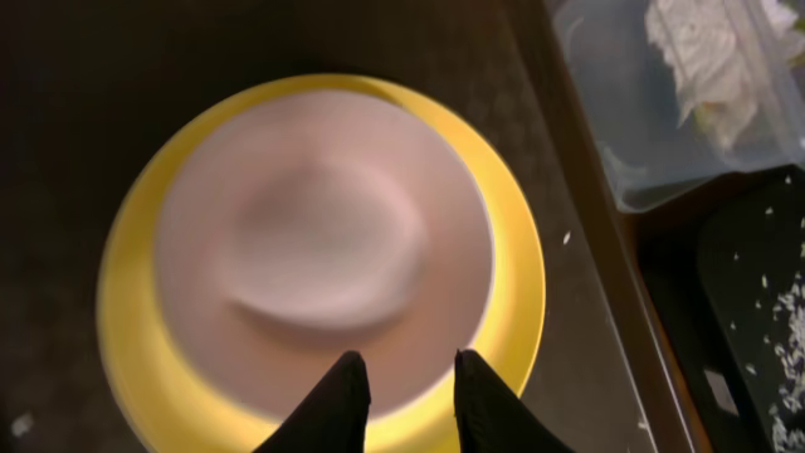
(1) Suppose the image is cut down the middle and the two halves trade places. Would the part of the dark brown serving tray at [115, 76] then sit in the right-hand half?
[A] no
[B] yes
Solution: [B]
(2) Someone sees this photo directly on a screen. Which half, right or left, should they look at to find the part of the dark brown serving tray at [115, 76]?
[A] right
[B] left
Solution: [B]
